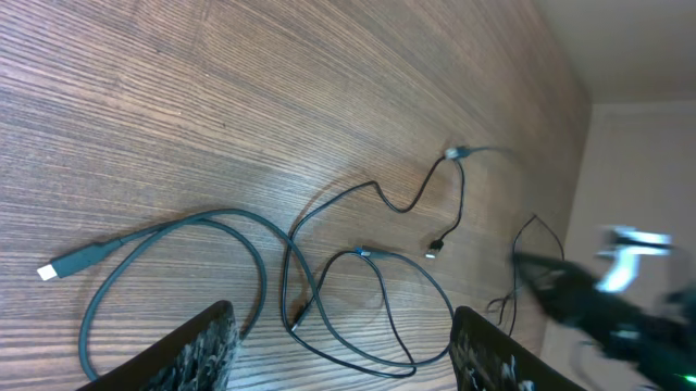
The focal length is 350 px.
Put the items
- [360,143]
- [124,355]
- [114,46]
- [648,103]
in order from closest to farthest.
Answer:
[114,46]
[124,355]
[360,143]
[648,103]

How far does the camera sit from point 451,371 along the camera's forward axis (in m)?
0.544

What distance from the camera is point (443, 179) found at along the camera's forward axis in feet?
1.494

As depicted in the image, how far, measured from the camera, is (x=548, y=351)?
2.764 feet

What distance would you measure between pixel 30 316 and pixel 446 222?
418 millimetres

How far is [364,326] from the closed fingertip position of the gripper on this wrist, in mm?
313

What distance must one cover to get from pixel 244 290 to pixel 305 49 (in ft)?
0.669

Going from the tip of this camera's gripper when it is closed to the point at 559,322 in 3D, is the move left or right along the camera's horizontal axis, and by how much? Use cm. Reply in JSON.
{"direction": "right", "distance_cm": 22.8}

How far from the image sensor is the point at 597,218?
2.693 ft

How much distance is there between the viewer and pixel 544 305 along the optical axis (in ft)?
1.283

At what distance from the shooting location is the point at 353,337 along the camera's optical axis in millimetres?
379

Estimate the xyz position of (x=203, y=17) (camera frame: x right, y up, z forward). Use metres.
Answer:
(-0.098, 0.120, 0.236)

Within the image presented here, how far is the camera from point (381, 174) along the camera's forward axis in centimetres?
37.5

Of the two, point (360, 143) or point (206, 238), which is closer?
point (206, 238)

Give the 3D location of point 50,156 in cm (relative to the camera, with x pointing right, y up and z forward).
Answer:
(-16.4, 2.2, 19.2)

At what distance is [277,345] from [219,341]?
0.822 feet

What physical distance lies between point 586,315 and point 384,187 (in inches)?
9.85

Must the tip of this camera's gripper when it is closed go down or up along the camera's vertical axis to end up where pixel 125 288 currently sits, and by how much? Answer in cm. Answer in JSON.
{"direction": "down", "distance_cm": 2.5}

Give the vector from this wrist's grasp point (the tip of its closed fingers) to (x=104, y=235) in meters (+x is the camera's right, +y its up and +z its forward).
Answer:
(-0.148, 0.010, 0.118)

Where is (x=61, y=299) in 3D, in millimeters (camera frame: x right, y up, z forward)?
(-167, -60, 203)

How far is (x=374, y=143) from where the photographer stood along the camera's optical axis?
362 millimetres

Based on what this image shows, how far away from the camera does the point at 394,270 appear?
0.410 m

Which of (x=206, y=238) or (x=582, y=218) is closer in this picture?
(x=206, y=238)

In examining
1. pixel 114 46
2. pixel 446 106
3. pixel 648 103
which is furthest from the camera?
pixel 648 103

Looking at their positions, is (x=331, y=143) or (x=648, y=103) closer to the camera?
(x=331, y=143)

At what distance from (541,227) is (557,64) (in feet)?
1.060

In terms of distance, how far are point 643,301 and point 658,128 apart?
14.96 inches
